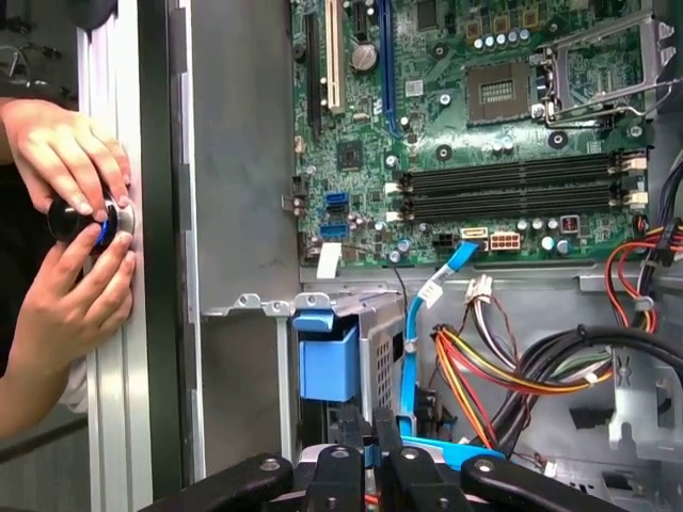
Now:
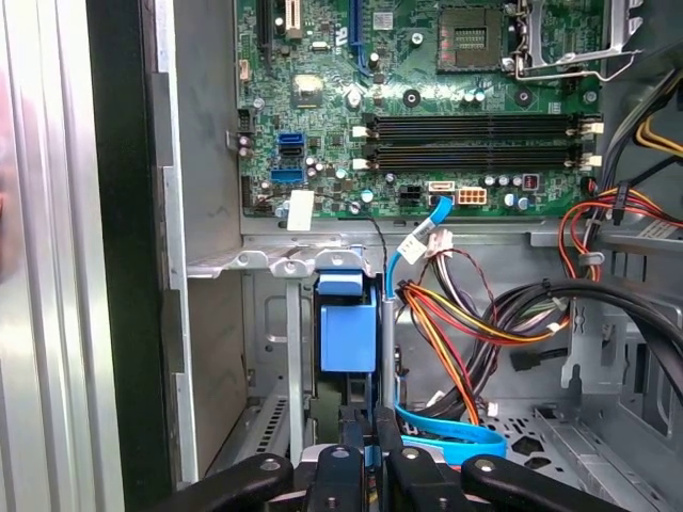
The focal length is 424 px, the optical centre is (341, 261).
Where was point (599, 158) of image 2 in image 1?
[644, 195]
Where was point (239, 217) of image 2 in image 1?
[298, 267]
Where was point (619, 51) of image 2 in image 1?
[654, 83]
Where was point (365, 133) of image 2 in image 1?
[396, 189]
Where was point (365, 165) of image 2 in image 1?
[397, 217]
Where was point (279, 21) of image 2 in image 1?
[323, 102]
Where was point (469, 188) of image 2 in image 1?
[502, 233]
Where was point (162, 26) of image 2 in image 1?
[186, 131]
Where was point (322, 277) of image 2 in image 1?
[300, 316]
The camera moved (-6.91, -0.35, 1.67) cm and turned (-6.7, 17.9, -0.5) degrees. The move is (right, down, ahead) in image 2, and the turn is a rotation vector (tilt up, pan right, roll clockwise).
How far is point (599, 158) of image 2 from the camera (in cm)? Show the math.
In image 1: (644, 195)
Lens distortion: small
Corrected for the turn = (644, 195) rotated by (6.7, -17.9, 0.5) degrees = (481, 158)
Disparity in x = 481 - 599 = -118 px
Pixels from centre = 481 - 341 = 140 px
Depth = (focal length * move right - pixels from centre * move ahead) / disparity = (424 * (-6.91) - 140 * 1.67) / (-118) = (-2929.84 - 233.8) / (-118) = -3163.64 / (-118) = 26.8 cm
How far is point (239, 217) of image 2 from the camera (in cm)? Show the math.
In image 1: (298, 267)
Lens distortion: small
Corrected for the turn = (298, 267) rotated by (6.7, -17.9, 0.5) degrees = (154, 214)
Disparity in x = 154 - 239 = -85 px
Pixels from centre = 154 - 341 = -187 px
Depth = (focal length * move right - pixels from centre * move ahead) / disparity = (424 * (-6.91) - (-187) * 1.67) / (-85) = (-2929.84 - (-312.29)) / (-85) = -2617.55 / (-85) = 30.8 cm
